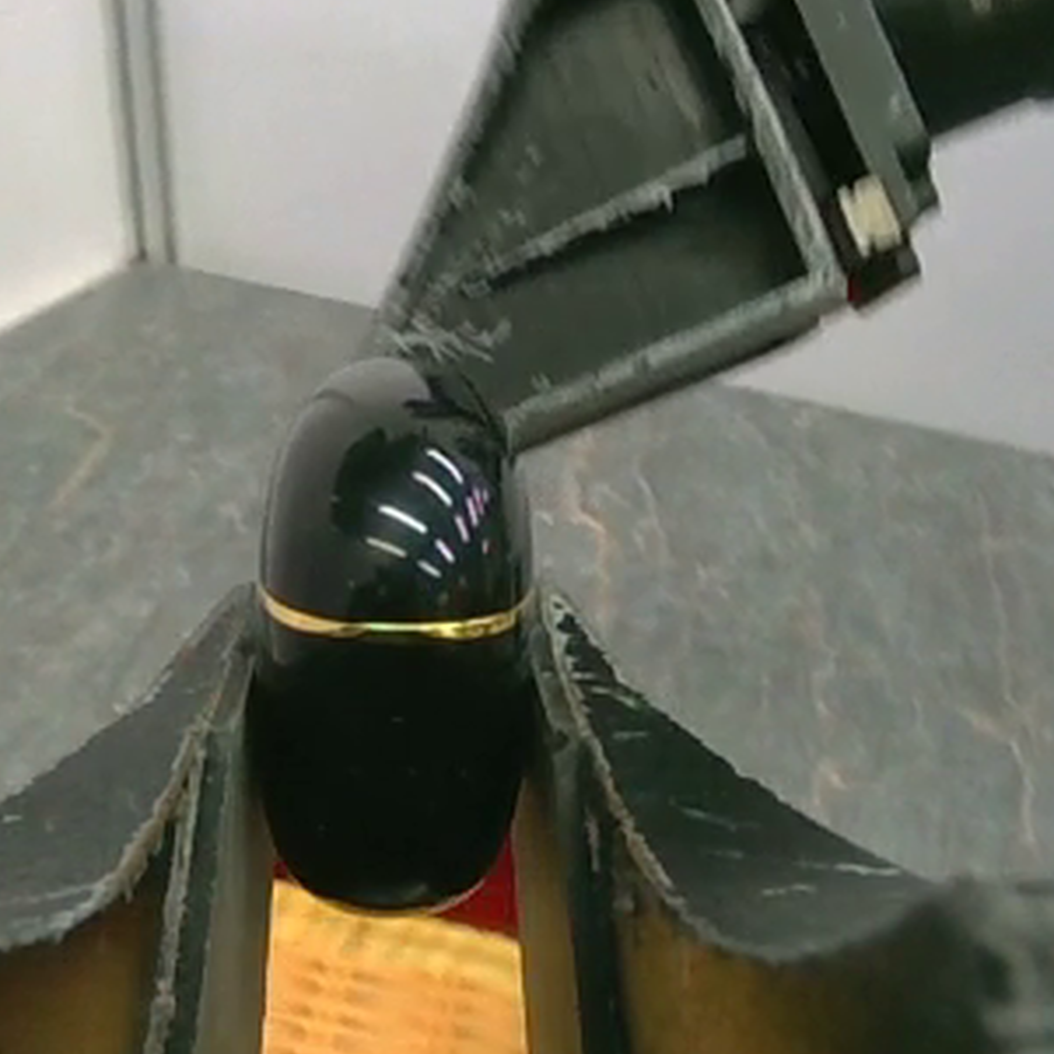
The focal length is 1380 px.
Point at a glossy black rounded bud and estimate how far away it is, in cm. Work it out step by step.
Location: (386, 723)
Opposite edges: (390, 358), (390, 908)
Size in the image = 908 - 358 = 550 px
True size ≈ 5.0 cm
Distance from the camera = focal length × true size / size in the image = 1380 × 5.0 / 550 = 12.5 cm
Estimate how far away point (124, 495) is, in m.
0.685
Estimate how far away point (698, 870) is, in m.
0.077
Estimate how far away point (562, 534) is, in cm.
65.3
